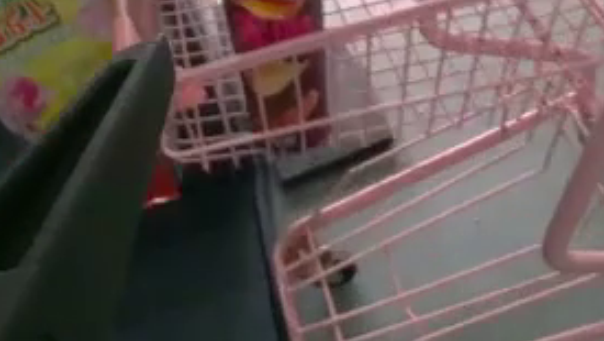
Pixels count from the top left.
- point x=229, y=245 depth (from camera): 1.12 meters
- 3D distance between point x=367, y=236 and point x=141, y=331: 0.37 meters
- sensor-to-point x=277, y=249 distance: 1.10 meters
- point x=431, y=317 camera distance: 1.10 meters
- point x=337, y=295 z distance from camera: 1.15 meters
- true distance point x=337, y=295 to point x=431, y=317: 0.15 meters
